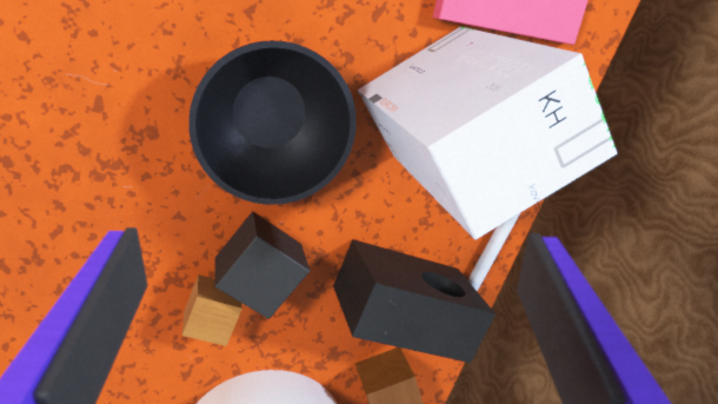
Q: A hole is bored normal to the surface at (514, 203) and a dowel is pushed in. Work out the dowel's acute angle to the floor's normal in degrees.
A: 0
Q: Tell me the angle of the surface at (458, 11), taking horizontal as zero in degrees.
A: 0
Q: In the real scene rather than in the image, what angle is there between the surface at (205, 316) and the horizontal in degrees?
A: 0
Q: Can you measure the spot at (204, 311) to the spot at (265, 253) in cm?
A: 5.2
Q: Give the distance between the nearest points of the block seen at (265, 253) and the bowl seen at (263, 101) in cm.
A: 1.8
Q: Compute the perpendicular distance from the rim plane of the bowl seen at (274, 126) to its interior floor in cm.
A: 3.1
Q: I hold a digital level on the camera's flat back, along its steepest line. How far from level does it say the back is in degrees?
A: 25
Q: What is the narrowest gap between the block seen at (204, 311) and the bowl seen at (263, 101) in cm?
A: 6.5
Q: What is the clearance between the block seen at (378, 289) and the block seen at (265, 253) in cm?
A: 3.0
